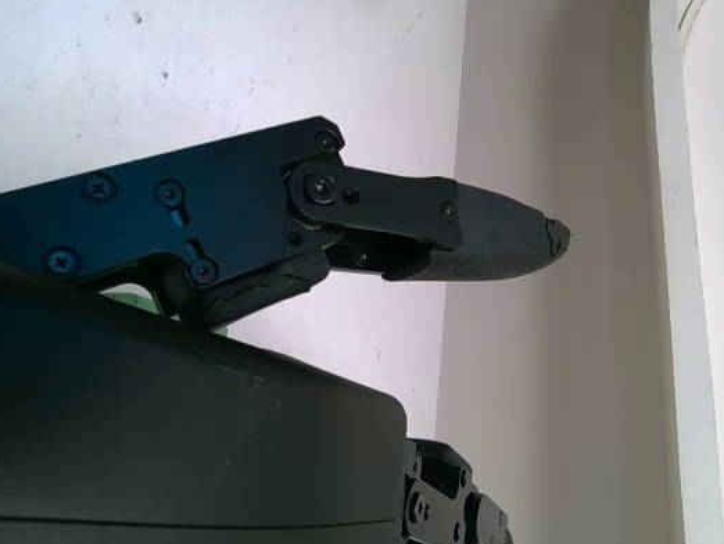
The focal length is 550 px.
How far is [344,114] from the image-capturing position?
1.296 ft

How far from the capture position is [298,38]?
343 mm

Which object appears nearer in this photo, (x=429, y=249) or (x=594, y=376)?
(x=429, y=249)

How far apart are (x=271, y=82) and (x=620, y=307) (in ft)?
1.215

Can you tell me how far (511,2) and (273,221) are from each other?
707mm

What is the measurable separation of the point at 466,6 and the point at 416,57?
221mm

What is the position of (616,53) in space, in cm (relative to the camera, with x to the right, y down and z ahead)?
(28.6, -24.6, 60.9)

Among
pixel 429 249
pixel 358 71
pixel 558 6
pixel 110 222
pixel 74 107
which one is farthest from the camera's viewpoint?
pixel 558 6

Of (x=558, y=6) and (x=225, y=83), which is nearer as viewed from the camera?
(x=225, y=83)

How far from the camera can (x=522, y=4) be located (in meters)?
0.672

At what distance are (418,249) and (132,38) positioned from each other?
18.3 cm

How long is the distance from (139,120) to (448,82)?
45.9 centimetres

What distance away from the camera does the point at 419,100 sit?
535 millimetres

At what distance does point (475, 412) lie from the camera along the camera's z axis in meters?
0.492

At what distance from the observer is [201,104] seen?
0.260 metres

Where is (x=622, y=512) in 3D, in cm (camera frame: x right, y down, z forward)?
(20.9, 19.4, 43.8)

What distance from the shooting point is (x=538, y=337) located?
507 millimetres

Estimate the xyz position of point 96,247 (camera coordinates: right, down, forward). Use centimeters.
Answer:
(-3.5, -0.3, 7.1)

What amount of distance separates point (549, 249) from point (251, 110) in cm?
22.1

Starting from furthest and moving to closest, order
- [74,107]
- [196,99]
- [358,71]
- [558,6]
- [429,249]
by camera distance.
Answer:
[558,6]
[358,71]
[196,99]
[74,107]
[429,249]

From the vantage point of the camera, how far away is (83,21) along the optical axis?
20.0cm

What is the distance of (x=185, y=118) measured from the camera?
0.250m

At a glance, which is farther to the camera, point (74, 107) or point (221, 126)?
point (221, 126)
